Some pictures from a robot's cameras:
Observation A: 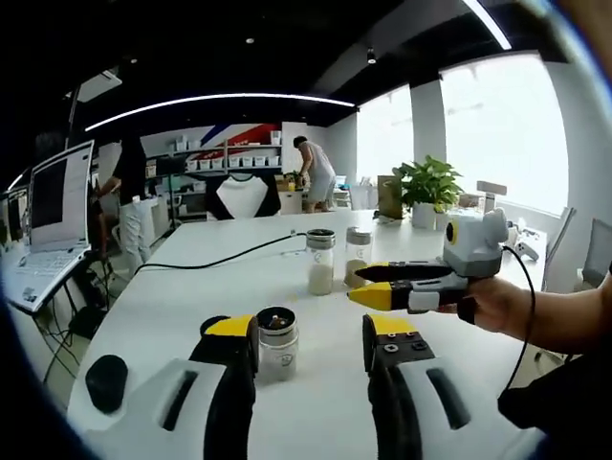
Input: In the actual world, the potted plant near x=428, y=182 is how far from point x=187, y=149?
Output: 17.4ft
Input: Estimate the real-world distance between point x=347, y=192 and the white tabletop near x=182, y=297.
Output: 10.4ft
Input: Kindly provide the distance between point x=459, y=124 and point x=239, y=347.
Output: 9.8ft
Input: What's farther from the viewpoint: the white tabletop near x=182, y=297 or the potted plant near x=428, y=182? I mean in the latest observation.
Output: the potted plant
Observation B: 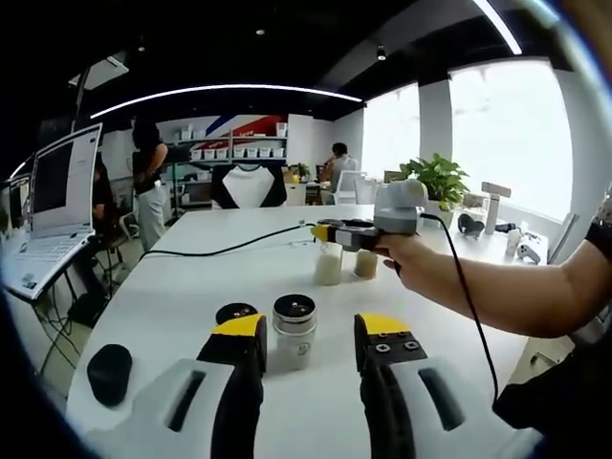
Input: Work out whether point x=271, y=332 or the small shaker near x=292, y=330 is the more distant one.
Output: point x=271, y=332
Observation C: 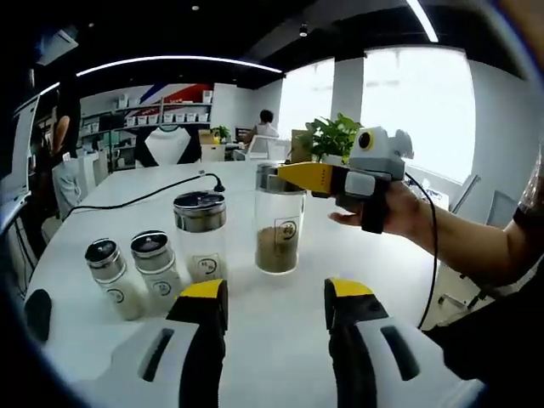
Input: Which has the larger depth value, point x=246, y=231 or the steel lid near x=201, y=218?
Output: point x=246, y=231
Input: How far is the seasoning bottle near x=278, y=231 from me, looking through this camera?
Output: 0.6ft
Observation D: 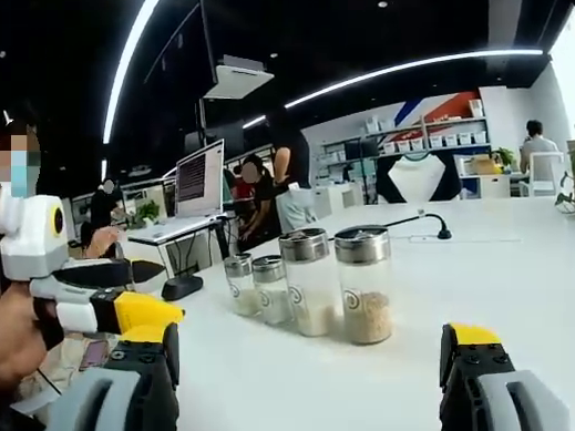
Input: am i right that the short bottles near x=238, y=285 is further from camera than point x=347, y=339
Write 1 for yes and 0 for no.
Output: 1
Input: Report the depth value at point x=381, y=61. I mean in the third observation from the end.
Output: 7.2ft
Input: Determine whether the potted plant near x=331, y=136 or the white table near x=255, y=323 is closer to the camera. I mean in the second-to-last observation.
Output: the white table
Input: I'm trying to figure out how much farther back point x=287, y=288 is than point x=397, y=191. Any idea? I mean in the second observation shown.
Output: 0.4ft
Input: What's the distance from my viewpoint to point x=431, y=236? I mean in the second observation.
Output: 2.4ft
